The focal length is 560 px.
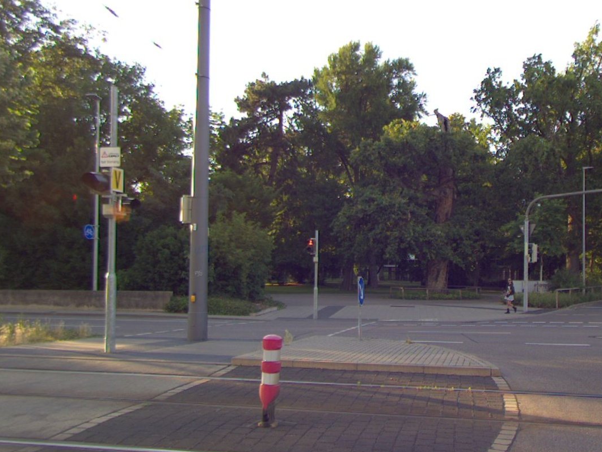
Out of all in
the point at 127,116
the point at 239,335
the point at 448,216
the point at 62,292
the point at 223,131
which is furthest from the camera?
the point at 223,131

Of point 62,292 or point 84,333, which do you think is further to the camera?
point 62,292

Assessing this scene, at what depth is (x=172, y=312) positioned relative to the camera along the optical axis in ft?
77.0

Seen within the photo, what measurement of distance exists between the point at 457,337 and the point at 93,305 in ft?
58.6

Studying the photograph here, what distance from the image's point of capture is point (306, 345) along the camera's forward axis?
977 centimetres

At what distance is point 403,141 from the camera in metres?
36.5

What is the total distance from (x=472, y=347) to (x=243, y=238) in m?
18.1

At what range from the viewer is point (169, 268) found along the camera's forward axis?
25302mm

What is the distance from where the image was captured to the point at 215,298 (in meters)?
24.2

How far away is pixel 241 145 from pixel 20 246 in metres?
30.9

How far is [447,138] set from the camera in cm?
3460

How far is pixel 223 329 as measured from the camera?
1553cm

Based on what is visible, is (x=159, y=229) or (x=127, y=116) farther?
(x=127, y=116)

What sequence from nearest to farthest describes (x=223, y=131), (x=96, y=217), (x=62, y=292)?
(x=62, y=292)
(x=96, y=217)
(x=223, y=131)

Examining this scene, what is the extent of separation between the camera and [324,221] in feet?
156

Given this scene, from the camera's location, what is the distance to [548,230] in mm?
30338

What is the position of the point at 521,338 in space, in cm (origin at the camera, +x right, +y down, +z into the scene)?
(515, 252, 1238)

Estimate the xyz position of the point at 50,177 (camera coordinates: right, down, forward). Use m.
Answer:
(-11.26, -2.09, 28.06)

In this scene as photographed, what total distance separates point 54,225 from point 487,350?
913 inches

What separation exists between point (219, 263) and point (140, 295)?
11.6 feet

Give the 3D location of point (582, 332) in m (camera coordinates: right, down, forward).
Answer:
(7.38, 2.67, 13.59)

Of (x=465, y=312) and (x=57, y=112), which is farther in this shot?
(x=57, y=112)

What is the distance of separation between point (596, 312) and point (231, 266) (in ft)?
53.1
